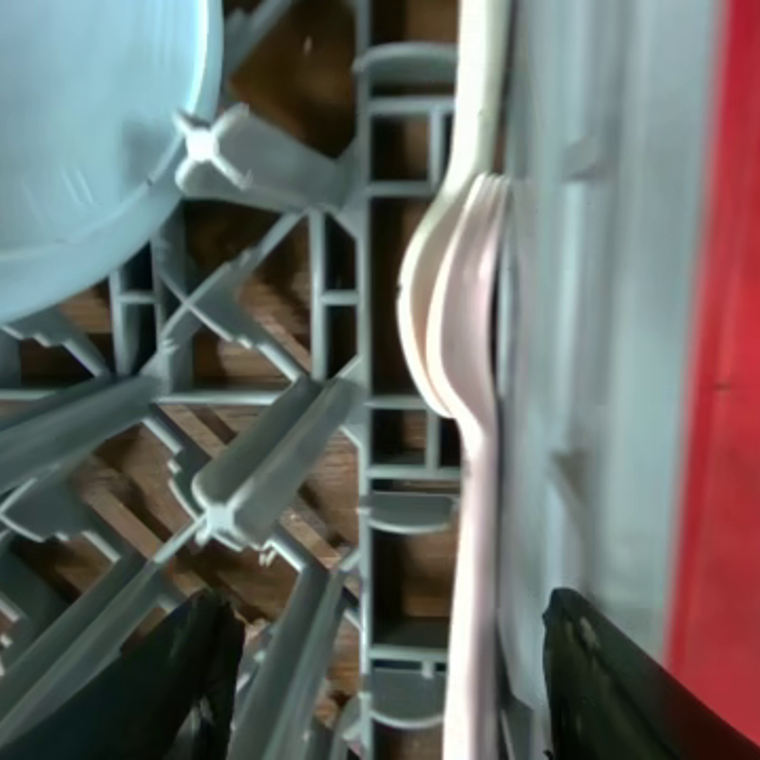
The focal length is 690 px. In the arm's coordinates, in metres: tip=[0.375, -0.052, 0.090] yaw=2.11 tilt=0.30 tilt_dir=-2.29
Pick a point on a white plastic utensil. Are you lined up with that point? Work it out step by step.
White plastic utensil: at (461, 372)
Where the gripper would land: (421, 456)
Gap right in the picture ~ 0.010 m
Gap up in the picture ~ 0.024 m
Picture right, in the arm's axes = (cos(yaw), sin(yaw)) = (cos(2.11), sin(2.11)) = (-0.513, 0.858)
Picture up, in the arm's axes = (-sin(yaw), cos(yaw)) = (-0.858, -0.513)
Move = gap right * picture right + gap up * picture up = 0.010 * (-0.513, 0.858) + 0.024 * (-0.858, -0.513) = (-0.026, -0.004) m
Goal = tip + move = (0.375, -0.052) + (-0.026, -0.004) = (0.349, -0.056) m
Distance to move = sqrt((-0.026)**2 + (-0.004)**2) = 0.026 m
Lined up (within 0.02 m)? 0.026 >= 0.02, so no
